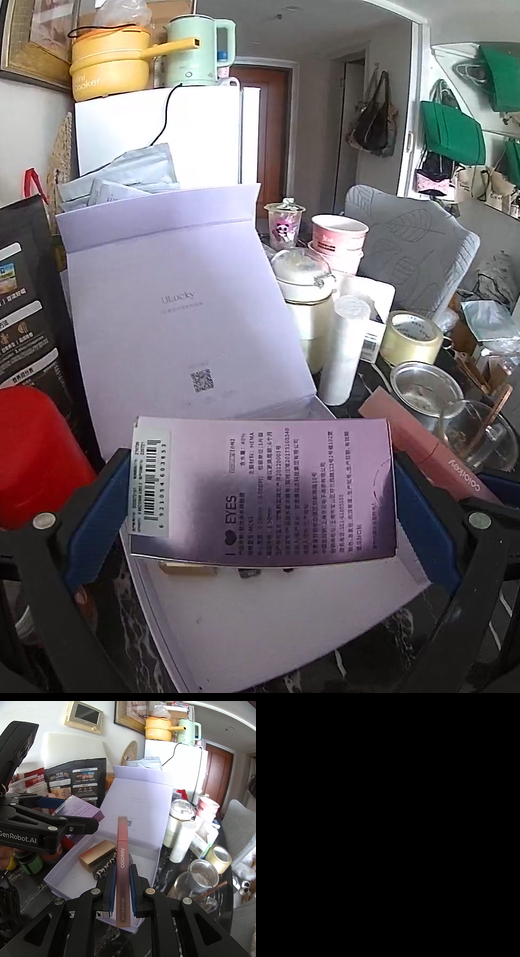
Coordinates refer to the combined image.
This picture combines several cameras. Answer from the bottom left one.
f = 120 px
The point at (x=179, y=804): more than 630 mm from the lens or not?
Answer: No
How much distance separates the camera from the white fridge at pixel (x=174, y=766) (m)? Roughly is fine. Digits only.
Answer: 0.79
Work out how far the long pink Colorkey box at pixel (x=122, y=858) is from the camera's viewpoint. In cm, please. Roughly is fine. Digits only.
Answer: 12
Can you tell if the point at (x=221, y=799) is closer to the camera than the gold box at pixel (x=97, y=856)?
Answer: No
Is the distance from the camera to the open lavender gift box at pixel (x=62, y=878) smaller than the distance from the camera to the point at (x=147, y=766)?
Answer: Yes
